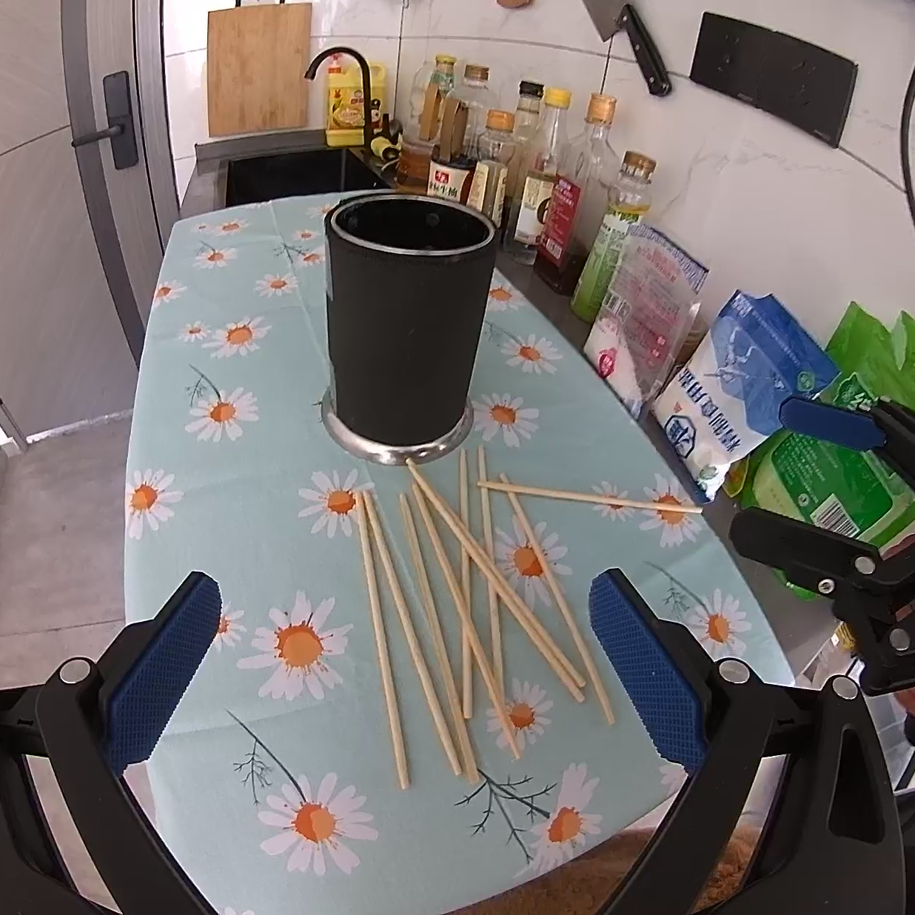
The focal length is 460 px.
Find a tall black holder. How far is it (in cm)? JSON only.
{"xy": [409, 261], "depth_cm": 22.3}
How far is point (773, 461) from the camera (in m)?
0.297
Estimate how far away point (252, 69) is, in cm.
77.6
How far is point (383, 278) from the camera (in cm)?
23.3
